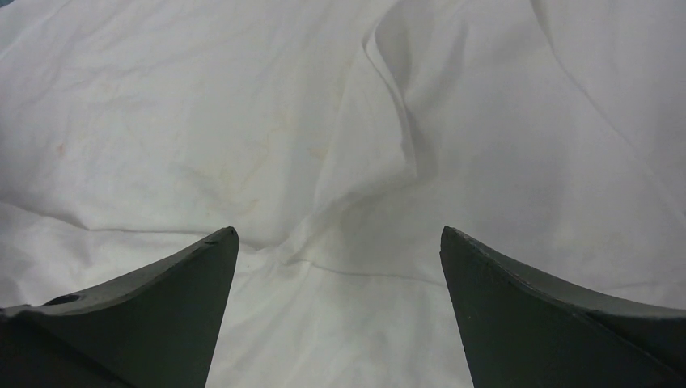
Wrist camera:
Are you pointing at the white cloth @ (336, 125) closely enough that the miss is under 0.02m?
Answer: yes
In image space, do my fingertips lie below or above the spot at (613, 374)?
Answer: above
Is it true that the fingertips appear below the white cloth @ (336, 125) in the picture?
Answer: yes
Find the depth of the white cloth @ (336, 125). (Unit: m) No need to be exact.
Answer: 0.21m
